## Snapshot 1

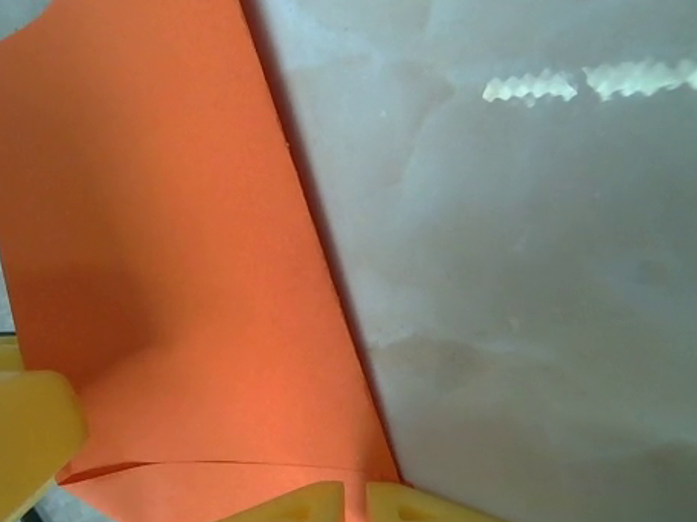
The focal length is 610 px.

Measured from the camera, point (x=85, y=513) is 0.291 m away.
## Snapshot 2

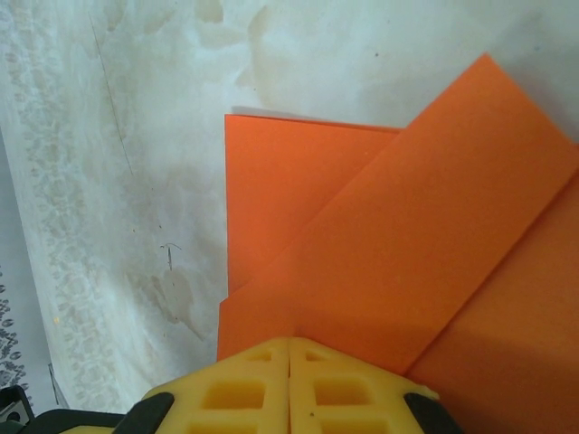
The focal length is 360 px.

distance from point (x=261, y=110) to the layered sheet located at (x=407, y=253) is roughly 0.050 m
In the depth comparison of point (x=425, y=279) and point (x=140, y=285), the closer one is point (x=425, y=279).
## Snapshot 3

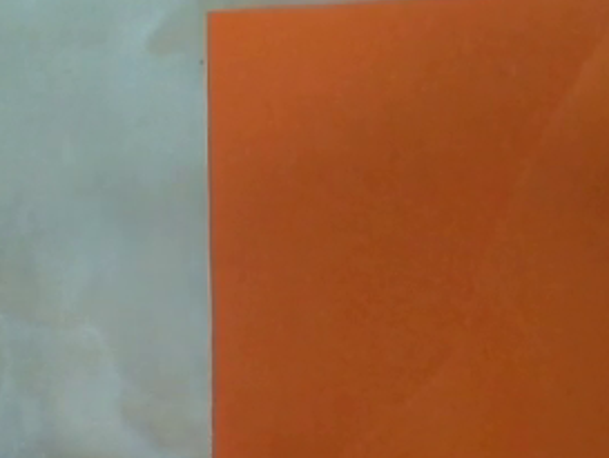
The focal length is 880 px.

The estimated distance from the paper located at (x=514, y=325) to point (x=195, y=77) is 0.042 m.
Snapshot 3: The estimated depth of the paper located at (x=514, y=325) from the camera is 0.066 m.
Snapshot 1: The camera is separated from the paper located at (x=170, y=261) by 0.108 m.
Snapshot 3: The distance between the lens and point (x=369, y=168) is 0.074 m.
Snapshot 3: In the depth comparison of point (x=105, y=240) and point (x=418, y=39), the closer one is point (x=418, y=39).
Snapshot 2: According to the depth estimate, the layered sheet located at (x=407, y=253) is 0.066 m from the camera.
